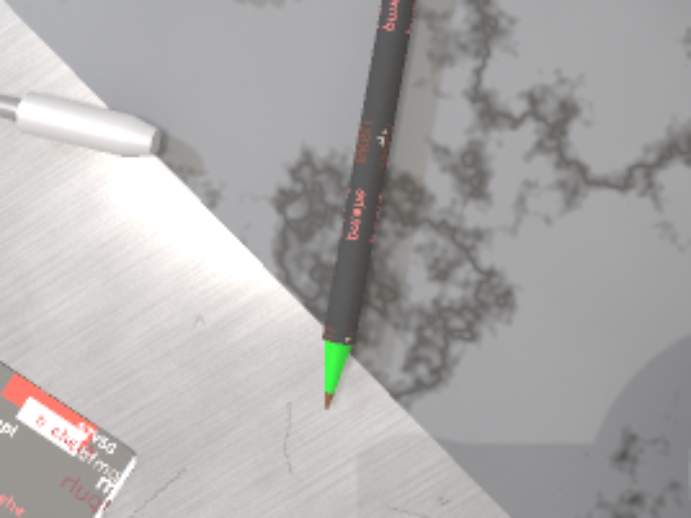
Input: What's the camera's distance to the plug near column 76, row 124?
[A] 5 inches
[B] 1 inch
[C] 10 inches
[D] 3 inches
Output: [C]
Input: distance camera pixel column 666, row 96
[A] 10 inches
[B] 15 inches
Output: [A]
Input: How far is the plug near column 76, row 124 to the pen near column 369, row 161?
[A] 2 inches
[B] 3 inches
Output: [B]
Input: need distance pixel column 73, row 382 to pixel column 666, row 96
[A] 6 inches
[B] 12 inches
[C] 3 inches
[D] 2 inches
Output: [A]
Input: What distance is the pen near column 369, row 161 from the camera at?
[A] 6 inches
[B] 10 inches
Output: [B]
